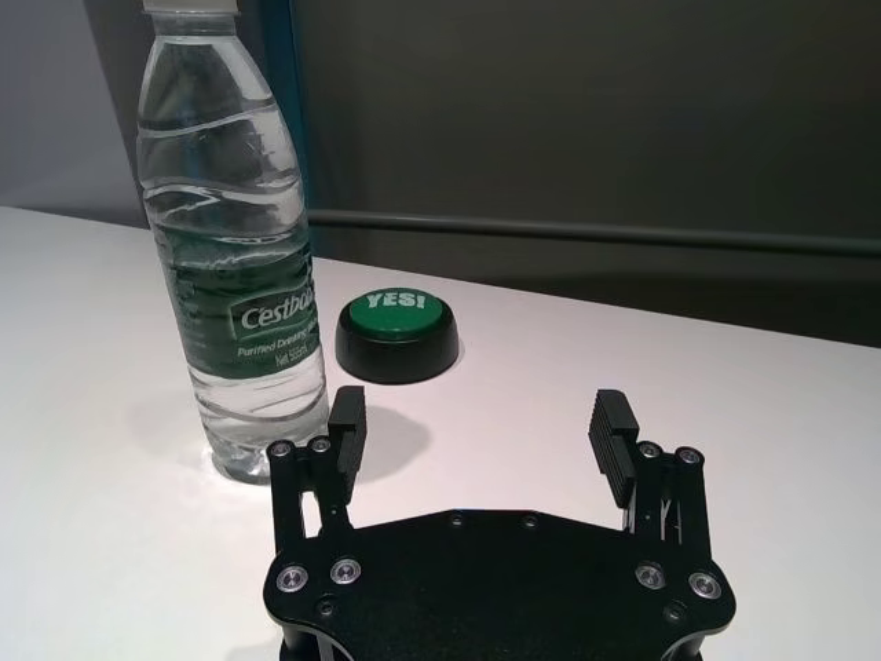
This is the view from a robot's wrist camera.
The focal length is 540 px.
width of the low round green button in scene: 83 millimeters
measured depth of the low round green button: 344 millimeters
